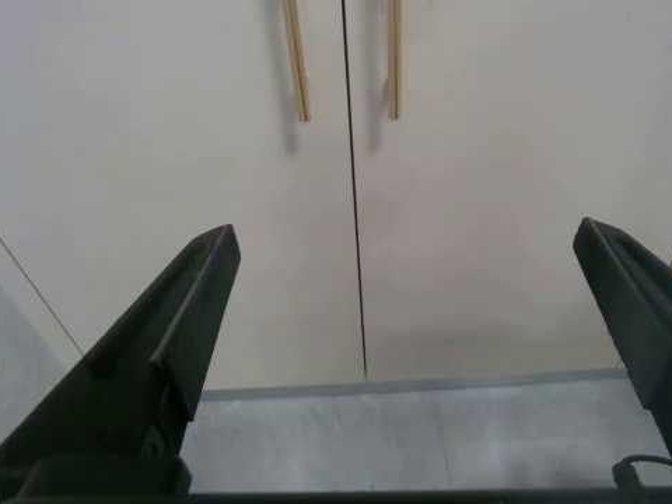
- How long would a straight line from point <223, 45> to point <3, 269> be (inches)?
- ~13.8 inches
- How long would a straight line from point <381, 28> to point <322, 451> be (inches)?
- ~23.2 inches
- How long would a straight line from point <212, 479> to point <608, 423> be (inches)?
- ~24.2 inches
- So how far away from us is point <3, 269> in this picture (inches)?
- ~19.8 inches
- What depth does the camera see point <212, 479> at (inches)?
- ~26.6 inches
- Where along the depth axis is point <168, 241>, counting from the camera (inches)?
- ~18.8 inches
- Relative to the camera, is point <381, 28> nearer than point <322, 451>? Reply YES or NO.
- YES
